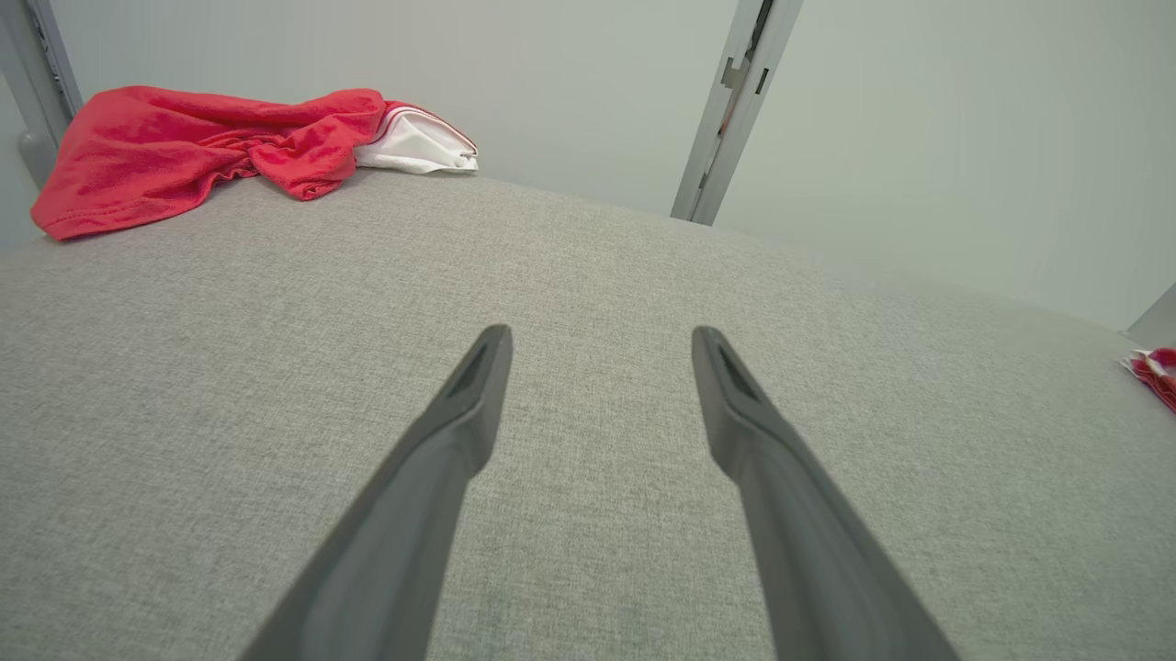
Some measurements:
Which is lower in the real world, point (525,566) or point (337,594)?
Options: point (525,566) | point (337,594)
point (525,566)
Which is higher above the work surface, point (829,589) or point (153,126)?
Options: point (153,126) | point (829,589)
point (829,589)
